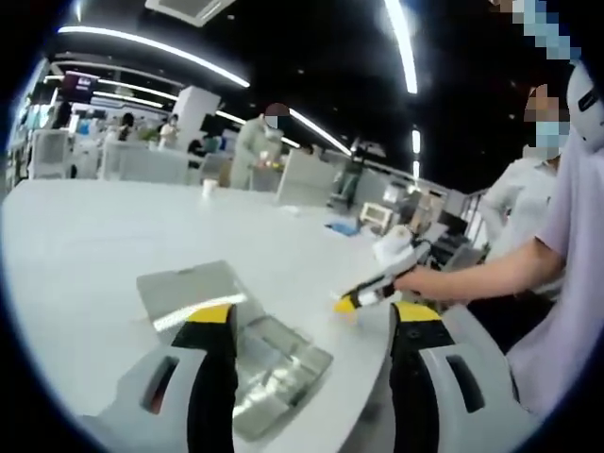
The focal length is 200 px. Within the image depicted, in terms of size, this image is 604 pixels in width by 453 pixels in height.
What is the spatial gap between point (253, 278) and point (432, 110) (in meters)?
3.83

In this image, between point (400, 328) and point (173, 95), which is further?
point (173, 95)

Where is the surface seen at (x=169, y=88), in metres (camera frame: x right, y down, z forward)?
(-3.964, -3.731, 3.699)

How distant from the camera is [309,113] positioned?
15.093ft

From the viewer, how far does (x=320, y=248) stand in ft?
2.51

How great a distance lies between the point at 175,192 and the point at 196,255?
1.973 ft

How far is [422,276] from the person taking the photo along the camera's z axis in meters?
0.29

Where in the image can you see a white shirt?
(519, 203)

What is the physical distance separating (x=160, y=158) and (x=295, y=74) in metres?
3.35

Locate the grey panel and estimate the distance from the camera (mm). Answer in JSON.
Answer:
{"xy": [184, 288], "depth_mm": 230}

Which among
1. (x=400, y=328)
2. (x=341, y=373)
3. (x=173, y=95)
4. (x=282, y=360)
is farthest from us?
(x=173, y=95)

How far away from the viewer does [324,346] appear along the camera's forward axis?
0.941ft

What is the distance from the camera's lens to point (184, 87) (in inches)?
149.99

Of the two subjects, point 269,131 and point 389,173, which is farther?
point 389,173

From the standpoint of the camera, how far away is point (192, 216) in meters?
0.64

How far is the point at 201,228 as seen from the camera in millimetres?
570

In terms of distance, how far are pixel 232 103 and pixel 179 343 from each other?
6229 mm

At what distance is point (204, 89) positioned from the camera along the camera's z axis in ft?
12.79

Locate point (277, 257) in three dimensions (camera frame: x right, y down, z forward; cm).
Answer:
(-9.1, 10.8, 57.3)
